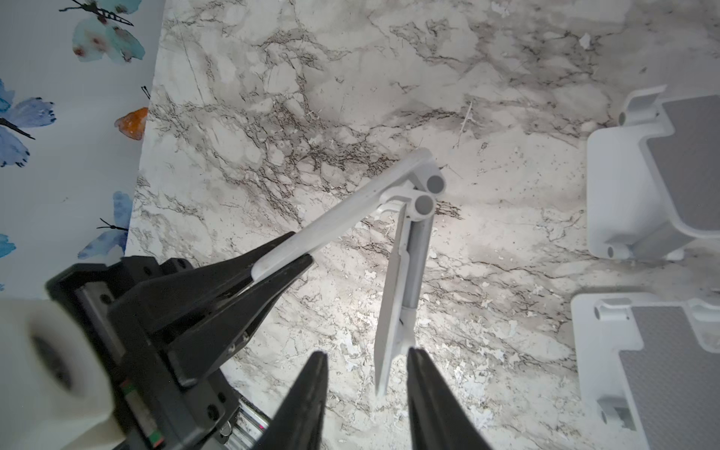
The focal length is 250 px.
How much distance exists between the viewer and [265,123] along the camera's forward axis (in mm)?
365

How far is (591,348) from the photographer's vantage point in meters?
0.243

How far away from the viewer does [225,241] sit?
15.96 inches

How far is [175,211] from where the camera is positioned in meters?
0.443

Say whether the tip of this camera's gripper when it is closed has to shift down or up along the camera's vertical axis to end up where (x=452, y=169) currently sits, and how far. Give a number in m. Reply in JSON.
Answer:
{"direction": "up", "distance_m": 0.107}

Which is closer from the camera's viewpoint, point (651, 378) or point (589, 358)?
point (651, 378)

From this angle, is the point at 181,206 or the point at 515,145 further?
the point at 181,206

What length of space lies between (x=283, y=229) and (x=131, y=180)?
0.411 metres

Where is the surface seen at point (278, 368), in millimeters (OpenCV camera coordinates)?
(-128, 207, 385)

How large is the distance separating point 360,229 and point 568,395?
0.273m

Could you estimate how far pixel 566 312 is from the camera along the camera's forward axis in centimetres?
25.3

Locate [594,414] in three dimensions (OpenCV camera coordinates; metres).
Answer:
(0.230, 0.176, 0.249)

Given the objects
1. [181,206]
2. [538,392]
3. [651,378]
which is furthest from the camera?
[181,206]

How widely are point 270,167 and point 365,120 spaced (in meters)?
0.152

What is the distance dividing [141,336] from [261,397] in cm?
37.2

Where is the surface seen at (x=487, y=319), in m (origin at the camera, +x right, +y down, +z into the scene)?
(0.138, 0.099, 0.278)

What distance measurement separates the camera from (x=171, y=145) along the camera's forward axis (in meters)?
0.437

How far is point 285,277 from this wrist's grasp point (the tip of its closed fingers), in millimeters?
60

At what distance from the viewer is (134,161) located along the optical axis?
0.517 meters

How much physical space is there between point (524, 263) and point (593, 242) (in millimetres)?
60

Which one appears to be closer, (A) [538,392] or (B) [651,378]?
(B) [651,378]

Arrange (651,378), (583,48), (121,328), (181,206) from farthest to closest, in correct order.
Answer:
(181,206) → (583,48) → (651,378) → (121,328)

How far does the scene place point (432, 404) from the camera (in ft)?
0.228

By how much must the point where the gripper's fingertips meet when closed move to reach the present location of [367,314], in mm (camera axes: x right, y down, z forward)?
(7, 59, 232)

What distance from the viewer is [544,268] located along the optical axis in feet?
0.842

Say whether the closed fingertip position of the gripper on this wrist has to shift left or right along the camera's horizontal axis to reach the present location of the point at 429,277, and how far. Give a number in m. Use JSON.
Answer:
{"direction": "right", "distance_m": 0.079}

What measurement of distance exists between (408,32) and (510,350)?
0.350 metres
